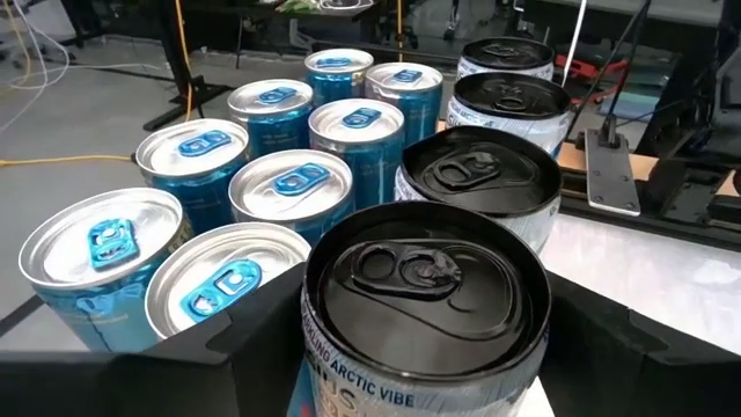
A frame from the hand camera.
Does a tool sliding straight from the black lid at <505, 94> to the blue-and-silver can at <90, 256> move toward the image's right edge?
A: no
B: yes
A
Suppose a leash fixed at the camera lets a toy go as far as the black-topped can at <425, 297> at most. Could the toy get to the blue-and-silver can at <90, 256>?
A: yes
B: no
B
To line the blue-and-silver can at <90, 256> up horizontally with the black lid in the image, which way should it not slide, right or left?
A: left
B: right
A
